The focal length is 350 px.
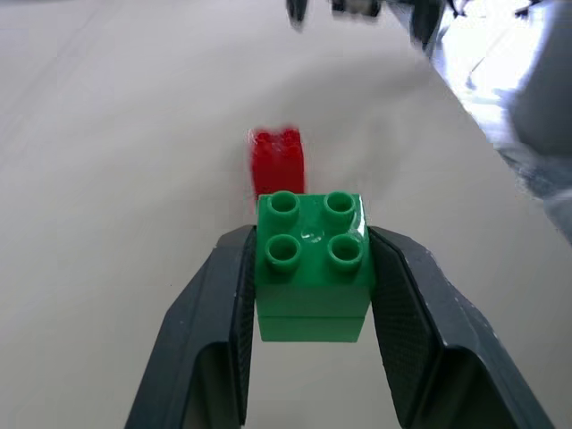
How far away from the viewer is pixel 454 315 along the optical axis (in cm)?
6.0

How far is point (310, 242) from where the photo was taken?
0.09 metres

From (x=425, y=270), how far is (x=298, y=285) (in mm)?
29

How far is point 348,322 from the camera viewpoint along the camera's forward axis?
0.10m

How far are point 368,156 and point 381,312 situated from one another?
19.1cm

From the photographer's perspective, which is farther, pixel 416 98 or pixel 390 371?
pixel 416 98

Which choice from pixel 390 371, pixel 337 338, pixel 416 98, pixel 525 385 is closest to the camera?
pixel 525 385

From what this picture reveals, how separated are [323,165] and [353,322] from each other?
0.565ft

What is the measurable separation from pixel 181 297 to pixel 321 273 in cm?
3.4

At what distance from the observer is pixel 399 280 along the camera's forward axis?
0.07 metres

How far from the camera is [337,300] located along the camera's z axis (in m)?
0.09

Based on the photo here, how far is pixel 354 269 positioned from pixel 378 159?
18.6 centimetres

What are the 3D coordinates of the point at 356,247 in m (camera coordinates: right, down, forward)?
(0.017, 0.008, 0.086)

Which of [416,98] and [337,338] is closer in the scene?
[337,338]

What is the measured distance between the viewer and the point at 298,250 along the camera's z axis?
8.4 cm

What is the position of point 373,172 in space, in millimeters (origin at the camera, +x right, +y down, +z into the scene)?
(61, -30, 246)

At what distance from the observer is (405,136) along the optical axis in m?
0.27

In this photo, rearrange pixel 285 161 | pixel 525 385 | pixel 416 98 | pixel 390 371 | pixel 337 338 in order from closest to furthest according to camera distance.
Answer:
pixel 525 385
pixel 390 371
pixel 337 338
pixel 285 161
pixel 416 98

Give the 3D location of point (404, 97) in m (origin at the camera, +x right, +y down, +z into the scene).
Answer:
(0.104, -0.104, 0.308)

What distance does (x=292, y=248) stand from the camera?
0.09m

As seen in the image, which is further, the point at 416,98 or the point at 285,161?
the point at 416,98

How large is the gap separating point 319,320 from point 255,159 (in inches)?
5.30

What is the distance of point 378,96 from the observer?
313mm
